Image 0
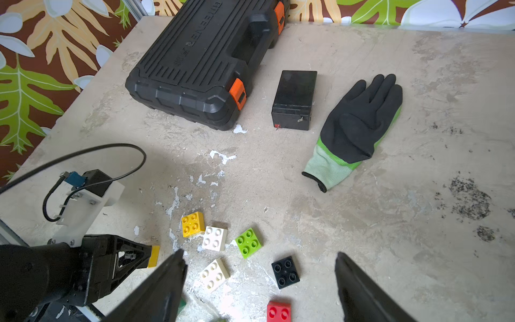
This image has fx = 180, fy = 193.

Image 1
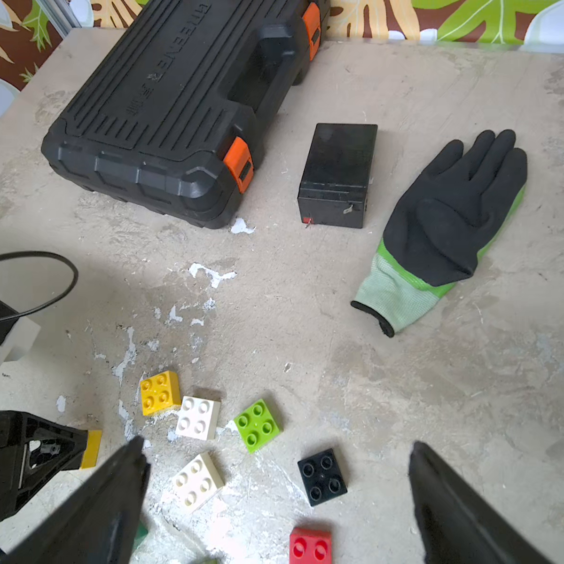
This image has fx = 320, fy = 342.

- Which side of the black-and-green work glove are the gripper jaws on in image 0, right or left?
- Left.
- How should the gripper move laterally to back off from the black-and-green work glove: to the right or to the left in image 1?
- Left.
